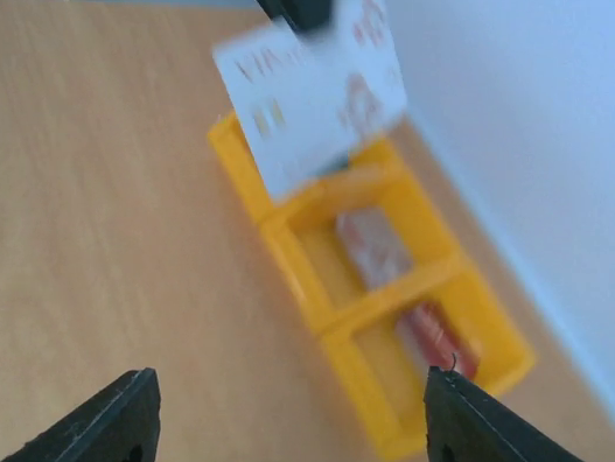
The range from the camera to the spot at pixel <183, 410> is 36 cm.
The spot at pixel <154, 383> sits 9 cm from the camera.
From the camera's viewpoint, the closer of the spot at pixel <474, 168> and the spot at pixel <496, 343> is the spot at pixel <496, 343>.
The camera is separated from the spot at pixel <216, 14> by 64 cm.
